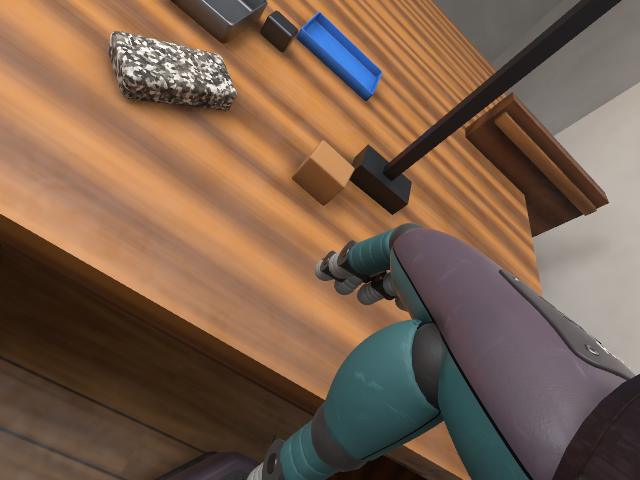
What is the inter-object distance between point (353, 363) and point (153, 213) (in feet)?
0.978

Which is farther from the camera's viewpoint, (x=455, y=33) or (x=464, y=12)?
(x=464, y=12)

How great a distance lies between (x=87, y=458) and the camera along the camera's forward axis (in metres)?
0.768

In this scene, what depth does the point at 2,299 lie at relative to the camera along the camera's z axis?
806 millimetres

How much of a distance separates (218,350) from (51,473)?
2.325 ft

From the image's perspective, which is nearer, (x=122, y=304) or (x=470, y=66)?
(x=122, y=304)

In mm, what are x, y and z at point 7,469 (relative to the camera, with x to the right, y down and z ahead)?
(-621, 456, 695)

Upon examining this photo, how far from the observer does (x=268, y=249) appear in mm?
399

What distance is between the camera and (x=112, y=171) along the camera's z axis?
334 millimetres

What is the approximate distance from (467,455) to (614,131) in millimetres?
1759

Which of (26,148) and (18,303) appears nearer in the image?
(26,148)

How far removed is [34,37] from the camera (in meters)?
0.350

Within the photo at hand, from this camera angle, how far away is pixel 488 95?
428mm

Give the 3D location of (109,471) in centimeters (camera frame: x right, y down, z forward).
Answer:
(-47.0, 51.7, 77.9)

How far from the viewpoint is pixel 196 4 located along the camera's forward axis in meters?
0.487

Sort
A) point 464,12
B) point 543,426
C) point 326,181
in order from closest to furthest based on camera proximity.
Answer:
point 543,426
point 326,181
point 464,12

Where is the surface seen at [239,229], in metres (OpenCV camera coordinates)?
(-0.090, -0.012, 0.389)

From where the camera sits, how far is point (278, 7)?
0.671m

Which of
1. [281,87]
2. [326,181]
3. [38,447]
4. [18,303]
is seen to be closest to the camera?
[326,181]

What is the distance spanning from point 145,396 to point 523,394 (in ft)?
3.318

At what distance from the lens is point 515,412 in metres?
0.067

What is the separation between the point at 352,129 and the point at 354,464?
0.583 m
